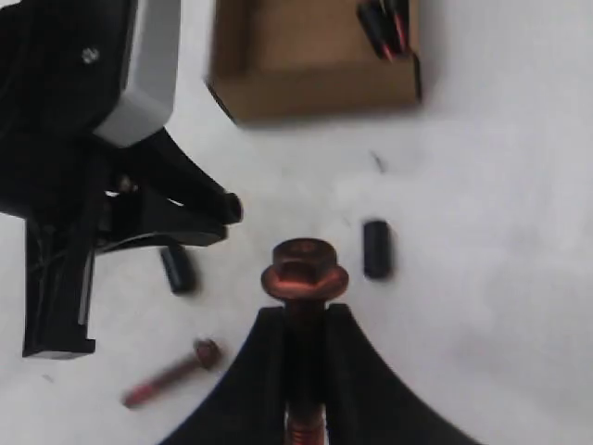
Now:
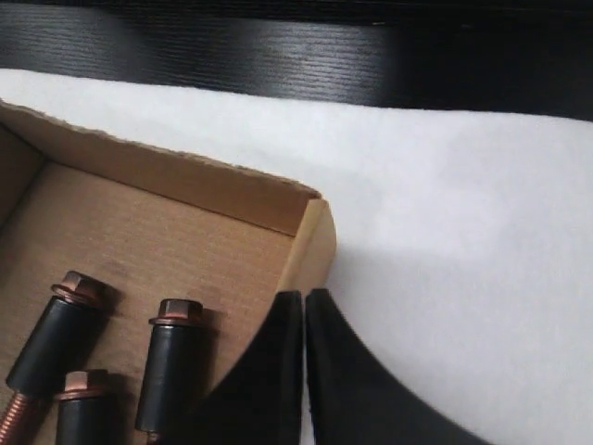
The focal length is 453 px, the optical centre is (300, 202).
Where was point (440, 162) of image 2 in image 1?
out of view
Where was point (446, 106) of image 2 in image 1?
out of view
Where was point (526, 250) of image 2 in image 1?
out of view
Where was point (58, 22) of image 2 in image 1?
out of view
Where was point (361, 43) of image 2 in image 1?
out of view
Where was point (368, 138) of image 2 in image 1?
out of view
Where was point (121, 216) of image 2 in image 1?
out of view
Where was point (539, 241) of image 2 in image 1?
out of view
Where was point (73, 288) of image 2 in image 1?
out of view
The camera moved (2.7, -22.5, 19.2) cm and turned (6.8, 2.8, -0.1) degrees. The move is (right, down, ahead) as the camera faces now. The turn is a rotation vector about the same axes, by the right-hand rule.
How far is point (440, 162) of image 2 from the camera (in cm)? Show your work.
Match in image 1: out of view, so can't triangulate
Depth by eye ≈ 19.2 cm
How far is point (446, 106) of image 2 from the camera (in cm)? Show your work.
Match in image 1: out of view, so can't triangulate
Depth by eye ≈ 20.6 cm
